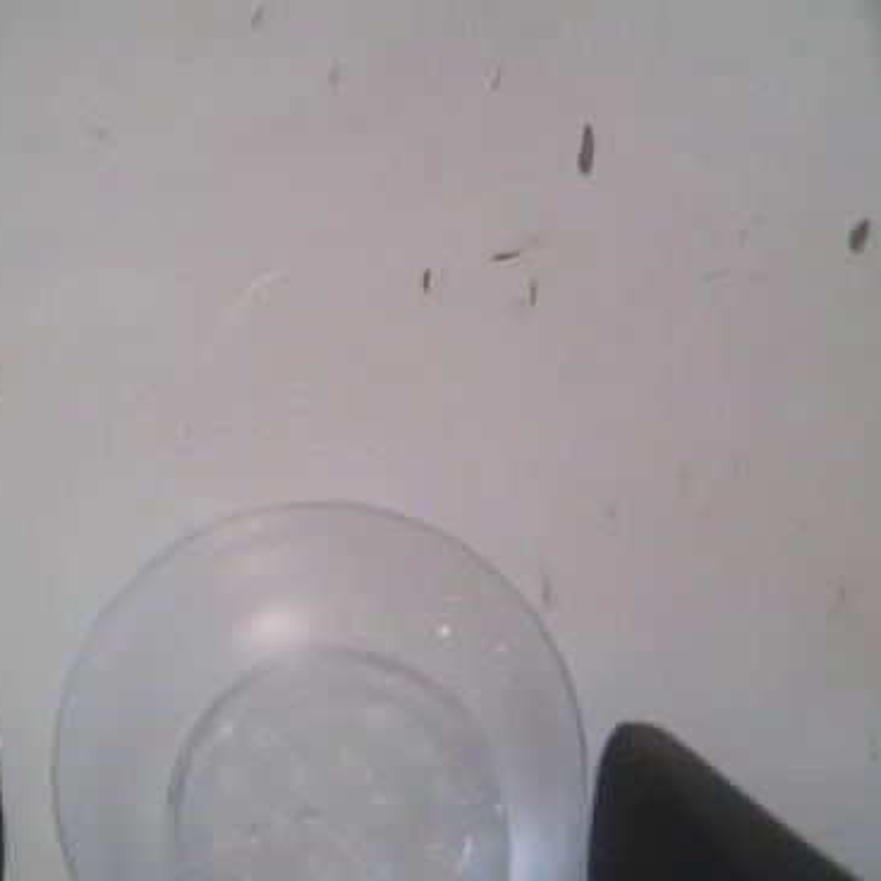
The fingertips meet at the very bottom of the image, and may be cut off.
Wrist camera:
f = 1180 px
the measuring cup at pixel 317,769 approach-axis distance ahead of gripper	8 centimeters
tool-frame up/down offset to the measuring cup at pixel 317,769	down 4 centimeters
